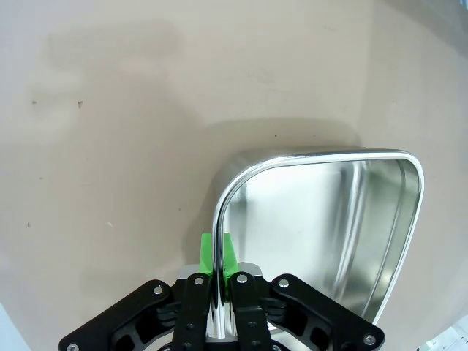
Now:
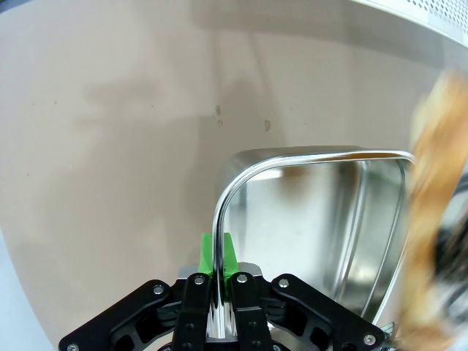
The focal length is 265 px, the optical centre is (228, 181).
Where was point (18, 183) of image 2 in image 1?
[10, 229]
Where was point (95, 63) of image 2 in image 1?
[179, 25]
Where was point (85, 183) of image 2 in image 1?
[139, 245]
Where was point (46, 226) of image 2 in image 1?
[64, 294]
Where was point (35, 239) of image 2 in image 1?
[45, 307]
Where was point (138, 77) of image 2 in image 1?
[264, 71]
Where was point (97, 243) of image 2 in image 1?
hidden
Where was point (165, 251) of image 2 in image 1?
hidden
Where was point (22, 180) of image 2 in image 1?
[17, 227]
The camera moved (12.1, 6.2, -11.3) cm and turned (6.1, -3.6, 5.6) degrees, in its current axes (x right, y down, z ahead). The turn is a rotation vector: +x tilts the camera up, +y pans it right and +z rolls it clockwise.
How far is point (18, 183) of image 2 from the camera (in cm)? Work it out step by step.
In image 1: (10, 229)
Lens distortion: too large to triangulate
Estimated depth ≈ 26.0 cm
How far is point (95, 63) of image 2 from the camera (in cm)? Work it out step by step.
In image 1: (179, 25)
Lens distortion: too large to triangulate
Estimated depth ≈ 24.8 cm
